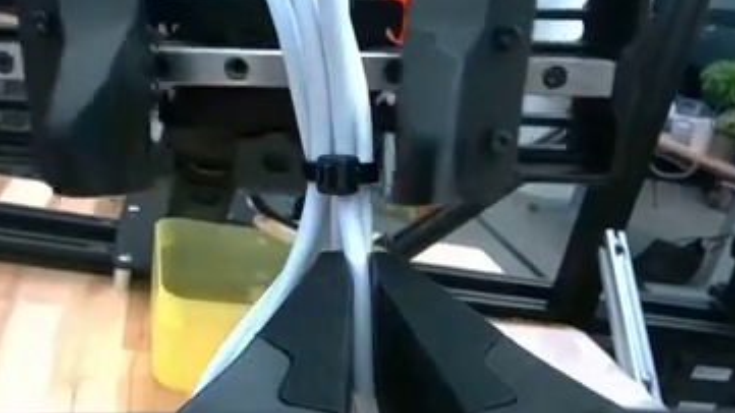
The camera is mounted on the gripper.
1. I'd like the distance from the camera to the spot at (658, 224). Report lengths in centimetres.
370.2
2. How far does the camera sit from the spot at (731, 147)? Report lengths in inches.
122.3
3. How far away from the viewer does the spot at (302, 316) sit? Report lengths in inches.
3.2
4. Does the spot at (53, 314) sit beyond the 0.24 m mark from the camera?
yes
